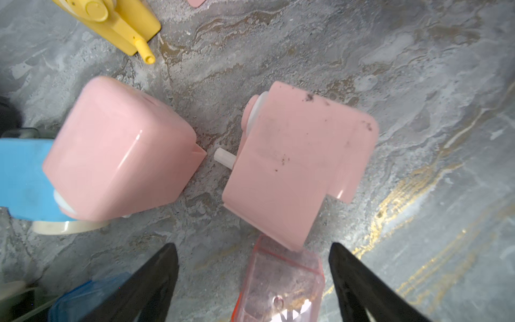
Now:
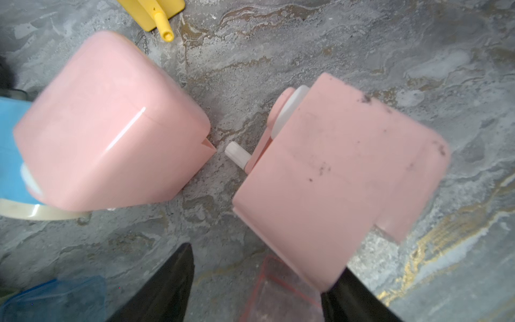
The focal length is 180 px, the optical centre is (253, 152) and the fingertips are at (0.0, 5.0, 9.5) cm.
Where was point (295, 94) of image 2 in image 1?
[258, 101]
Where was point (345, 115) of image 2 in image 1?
[295, 115]
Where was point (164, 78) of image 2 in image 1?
[150, 107]
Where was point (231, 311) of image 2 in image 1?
[236, 283]
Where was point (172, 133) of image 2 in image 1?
[165, 149]
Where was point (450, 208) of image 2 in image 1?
[404, 172]
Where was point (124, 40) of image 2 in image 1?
[113, 81]
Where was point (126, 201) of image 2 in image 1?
[138, 208]
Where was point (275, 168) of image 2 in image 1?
[248, 166]
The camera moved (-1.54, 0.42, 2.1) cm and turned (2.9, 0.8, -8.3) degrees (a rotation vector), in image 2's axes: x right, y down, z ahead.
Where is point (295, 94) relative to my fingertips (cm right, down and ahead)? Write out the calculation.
Match in image 1: (258, 101)
Lens distortion: small
With the camera's turn undone = (258, 101) rotated by (-2.9, -0.8, 8.3) degrees = (262, 112)
Parallax in x = 262 − 295 = -33 px
Pixels from centre = 262 − 253 = 9 px
Depth = (focal length × move right − pixels from centre × move ahead) / parallax = (180 × (-1.54) − 9 × 2.1) / (-33) = (-277.2 − 18.9) / (-33) = -296.1 / (-33) = 9.0 cm
Right of the camera ≈ 2.1 cm
Down from the camera ≈ -2.7 cm
Offset = (right, down, depth) − fingertips = (2.1, -2.7, 9.0) − (0.0, 5.0, 9.5) = (2.1, -7.7, -0.5) cm
Would the fingertips close on that exact spot? no
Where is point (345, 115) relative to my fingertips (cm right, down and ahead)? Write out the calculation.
Match in image 1: (295, 115)
Lens distortion: small
With the camera's turn undone = (295, 115) rotated by (-2.9, -0.8, 8.3) degrees = (296, 131)
Parallax in x = 296 − 345 = -49 px
Pixels from centre = 296 − 253 = 43 px
Depth = (focal length × move right − pixels from centre × move ahead) / parallax = (180 × (-1.54) − 43 × 2.1) / (-49) = (-277.2 − 90.3) / (-49) = -367.5 / (-49) = 7.5 cm
Right of the camera = (x − centre x) × depth / focal length = (345 − 253) × 7.5 / 180 = 3.8 cm
Down from the camera = (y − centre y) × depth / focal length = (115 − 152) × 7.5 / 180 = -1.5 cm
Offset = (right, down, depth) − fingertips = (3.8, -1.5, 7.5) − (0.0, 5.0, 9.5) = (3.8, -6.5, -2.0) cm
Would the fingertips close on that exact spot? no
